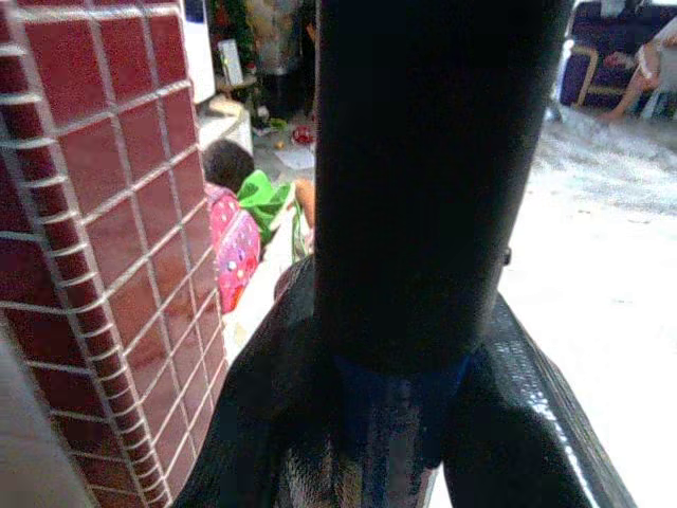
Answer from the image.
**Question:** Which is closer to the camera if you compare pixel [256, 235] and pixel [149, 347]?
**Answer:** It's pixel [149, 347].

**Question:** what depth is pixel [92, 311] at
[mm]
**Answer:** Estimated at 242 millimeters.

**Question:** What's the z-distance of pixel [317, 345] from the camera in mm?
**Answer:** Depth: 63 millimeters.

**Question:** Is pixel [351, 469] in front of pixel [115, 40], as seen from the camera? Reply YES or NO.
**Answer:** YES.

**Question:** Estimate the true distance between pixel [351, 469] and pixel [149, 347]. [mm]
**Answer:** It comes to 271 millimeters.

